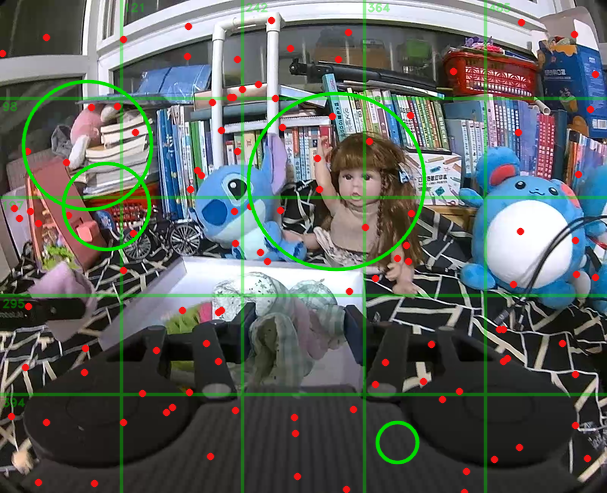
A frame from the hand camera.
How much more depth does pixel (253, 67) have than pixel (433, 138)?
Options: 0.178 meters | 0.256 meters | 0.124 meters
0.178 meters
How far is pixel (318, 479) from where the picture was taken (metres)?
0.033 meters
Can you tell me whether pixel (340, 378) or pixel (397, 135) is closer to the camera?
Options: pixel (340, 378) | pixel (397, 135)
pixel (340, 378)
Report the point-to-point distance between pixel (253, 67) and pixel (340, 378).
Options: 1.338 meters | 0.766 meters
0.766 meters
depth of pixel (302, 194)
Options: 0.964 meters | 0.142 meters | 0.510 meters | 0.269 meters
0.510 meters
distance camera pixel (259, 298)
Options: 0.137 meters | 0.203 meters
0.137 meters
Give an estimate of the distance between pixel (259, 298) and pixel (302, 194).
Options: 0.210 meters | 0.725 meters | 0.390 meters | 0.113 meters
0.390 meters
